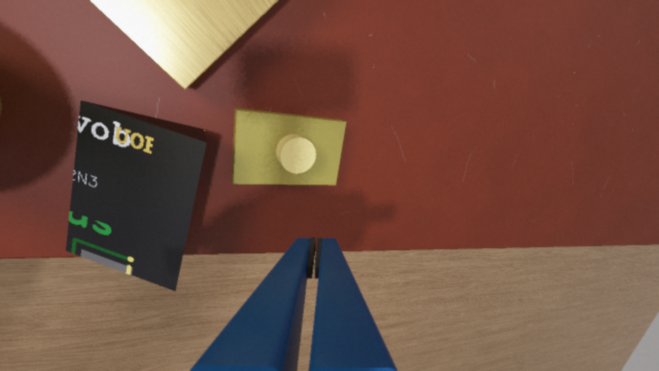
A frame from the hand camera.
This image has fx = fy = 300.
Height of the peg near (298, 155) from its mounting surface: 0.011 metres
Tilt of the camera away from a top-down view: 31 deg
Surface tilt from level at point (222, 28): 0 deg
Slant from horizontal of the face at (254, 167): 0 deg
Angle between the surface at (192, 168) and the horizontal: 31 deg
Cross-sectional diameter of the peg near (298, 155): 0.021 metres
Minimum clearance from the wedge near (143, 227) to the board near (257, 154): 0.016 metres
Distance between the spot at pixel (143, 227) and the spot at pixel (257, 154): 0.070 metres
